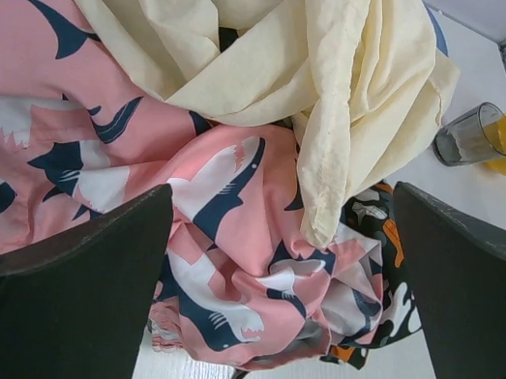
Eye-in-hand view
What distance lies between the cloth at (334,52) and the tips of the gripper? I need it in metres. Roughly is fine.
0.10 meters

